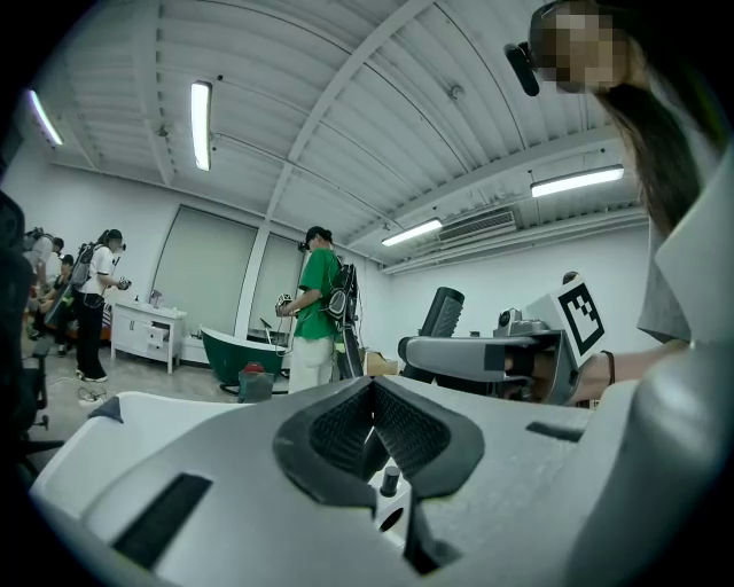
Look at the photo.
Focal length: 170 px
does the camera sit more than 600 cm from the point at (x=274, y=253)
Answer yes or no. no
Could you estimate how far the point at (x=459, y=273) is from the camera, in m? about 3.372 m
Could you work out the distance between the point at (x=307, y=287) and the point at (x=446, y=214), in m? about 2.617 m
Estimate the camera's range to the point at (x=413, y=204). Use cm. about 240.5 cm
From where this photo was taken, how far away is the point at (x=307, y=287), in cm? about 107.8 cm
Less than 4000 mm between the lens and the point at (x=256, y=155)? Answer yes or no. yes
